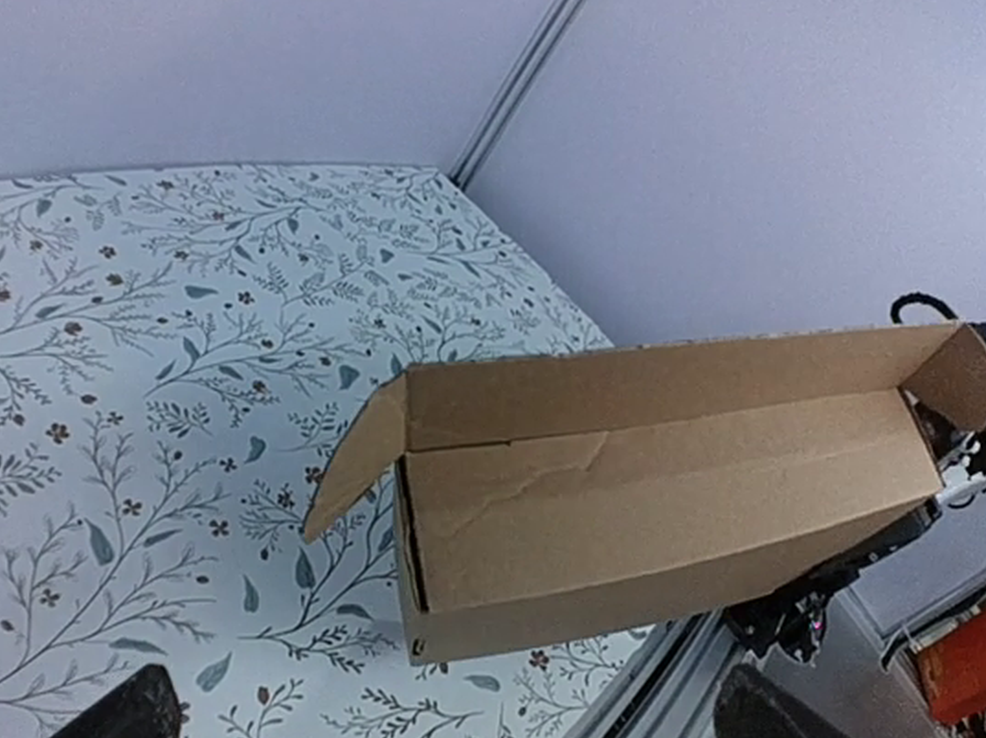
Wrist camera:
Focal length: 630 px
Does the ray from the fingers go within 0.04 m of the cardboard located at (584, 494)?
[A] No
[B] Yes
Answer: [A] No
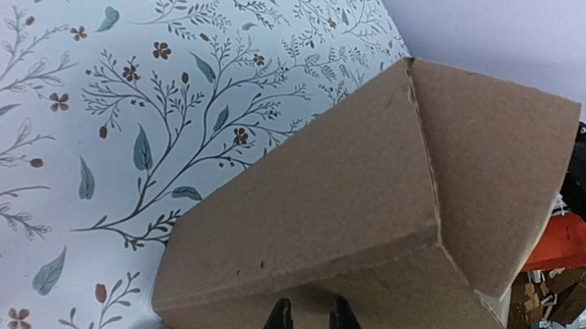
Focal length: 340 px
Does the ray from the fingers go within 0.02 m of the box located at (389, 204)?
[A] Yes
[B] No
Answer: [B] No
